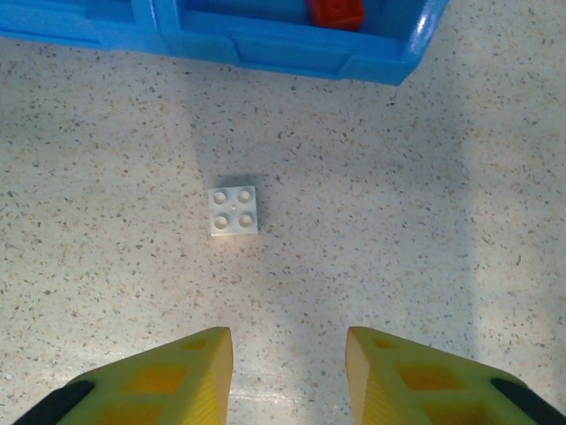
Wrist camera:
the bright blue plastic tray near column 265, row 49 vs the small white four-stud square brick gripper proximity:
the small white four-stud square brick
